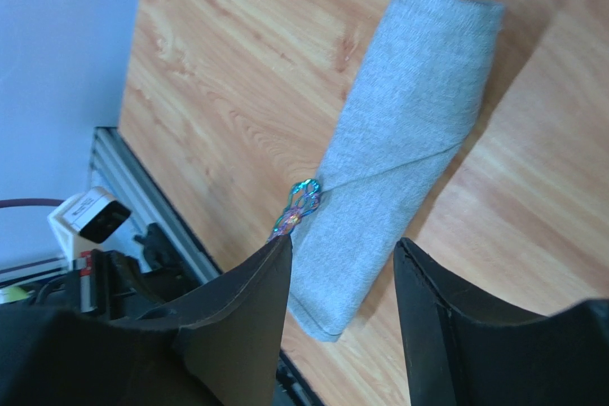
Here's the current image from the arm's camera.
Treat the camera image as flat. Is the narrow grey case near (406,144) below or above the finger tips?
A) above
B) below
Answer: A) above
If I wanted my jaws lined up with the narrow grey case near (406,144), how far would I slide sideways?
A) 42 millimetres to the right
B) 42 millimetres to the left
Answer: A) 42 millimetres to the right
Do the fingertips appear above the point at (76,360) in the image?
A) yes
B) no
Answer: A) yes
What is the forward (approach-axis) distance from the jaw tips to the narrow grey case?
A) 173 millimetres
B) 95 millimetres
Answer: B) 95 millimetres
